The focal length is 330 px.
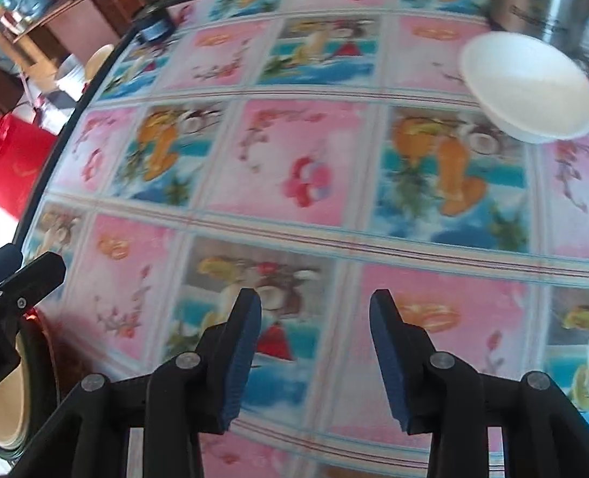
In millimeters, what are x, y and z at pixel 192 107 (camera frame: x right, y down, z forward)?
(-117, -146, 341)

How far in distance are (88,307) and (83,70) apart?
1.773 m

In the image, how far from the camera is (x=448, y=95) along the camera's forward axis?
26.3cm

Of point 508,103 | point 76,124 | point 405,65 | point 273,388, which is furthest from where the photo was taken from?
point 76,124

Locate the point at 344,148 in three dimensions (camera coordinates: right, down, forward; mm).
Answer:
(42, -77, 272)

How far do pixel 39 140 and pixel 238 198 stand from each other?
647 mm

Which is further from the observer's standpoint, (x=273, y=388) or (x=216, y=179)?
(x=216, y=179)

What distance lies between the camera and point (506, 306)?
19.6 centimetres

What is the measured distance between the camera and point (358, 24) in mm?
324

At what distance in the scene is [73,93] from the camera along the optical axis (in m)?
1.485

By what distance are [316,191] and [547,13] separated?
0.294 meters

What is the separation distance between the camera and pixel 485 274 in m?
0.208

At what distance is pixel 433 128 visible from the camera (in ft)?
0.843

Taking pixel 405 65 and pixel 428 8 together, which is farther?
pixel 428 8

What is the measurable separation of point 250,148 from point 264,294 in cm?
13.6

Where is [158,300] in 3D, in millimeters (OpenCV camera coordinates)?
(-119, 55, 270)

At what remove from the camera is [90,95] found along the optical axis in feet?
1.406

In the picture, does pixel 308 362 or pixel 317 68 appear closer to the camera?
pixel 308 362

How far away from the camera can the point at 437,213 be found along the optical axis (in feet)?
0.763

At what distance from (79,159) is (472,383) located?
479mm

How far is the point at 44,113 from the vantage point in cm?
196.3

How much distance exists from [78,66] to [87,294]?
69.12 inches

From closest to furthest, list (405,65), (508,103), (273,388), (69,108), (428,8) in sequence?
(273,388)
(508,103)
(405,65)
(428,8)
(69,108)
